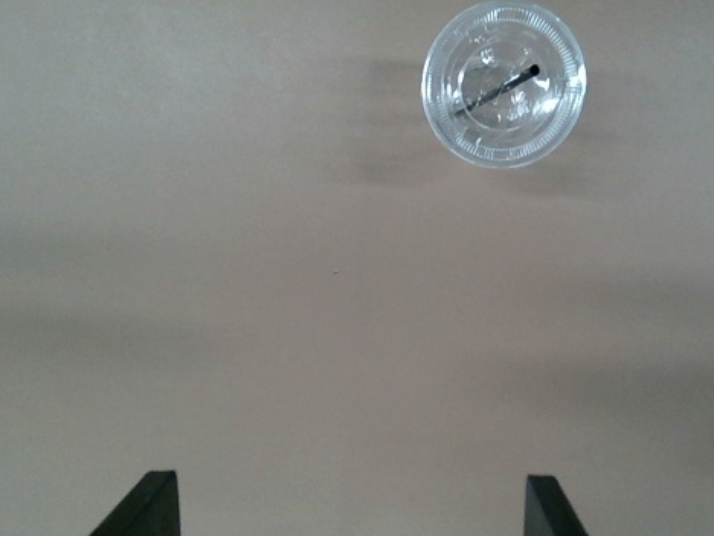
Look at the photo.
**Question:** Does pixel (502,410) sit beyond the 14 inches mark from the camera?
**Answer:** yes

**Question:** In the actual world, pixel (583,223) is how far from pixel (141,81) in inches?
**Answer:** Close to 15.8 inches.

**Question:** Would you say pixel (697,109) sits under 10 inches away from the camera?
**Answer:** no

**Question:** What's the z-distance of pixel (269,397) from the camera in inches?
**Answer:** Its depth is about 22.5 inches.

